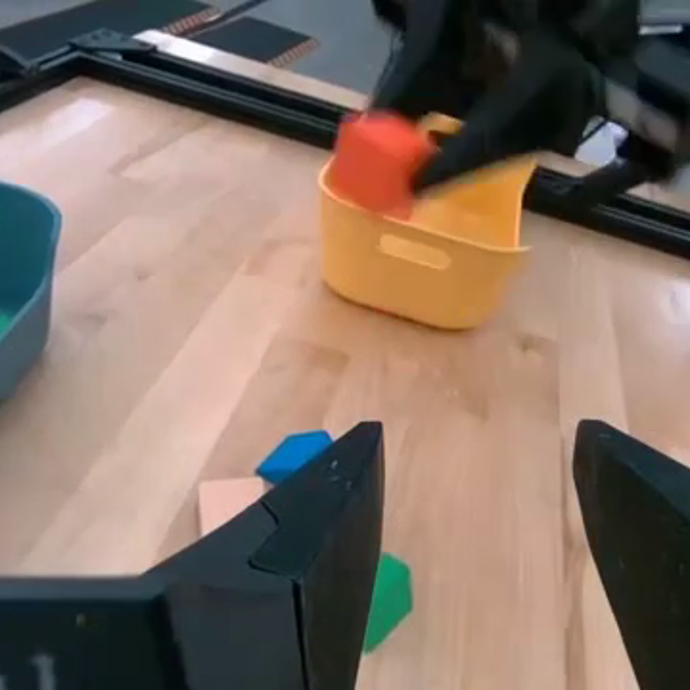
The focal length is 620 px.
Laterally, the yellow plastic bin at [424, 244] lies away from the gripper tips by 8 millimeters left.
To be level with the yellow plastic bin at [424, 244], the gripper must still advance 281 millimeters.
